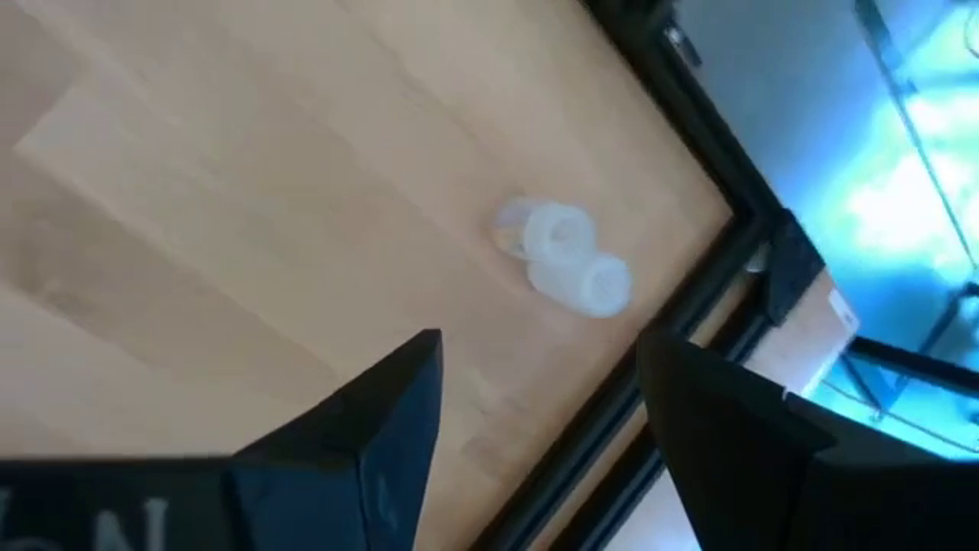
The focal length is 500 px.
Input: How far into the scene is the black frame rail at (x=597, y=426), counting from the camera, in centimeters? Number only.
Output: 31.9
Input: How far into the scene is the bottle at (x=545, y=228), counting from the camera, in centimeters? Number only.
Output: 24.0
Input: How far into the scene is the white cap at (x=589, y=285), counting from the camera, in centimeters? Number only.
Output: 24.6
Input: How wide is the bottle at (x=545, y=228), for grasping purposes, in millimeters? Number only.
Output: 29
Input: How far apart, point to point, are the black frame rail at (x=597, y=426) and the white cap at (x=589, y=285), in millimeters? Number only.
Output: 119
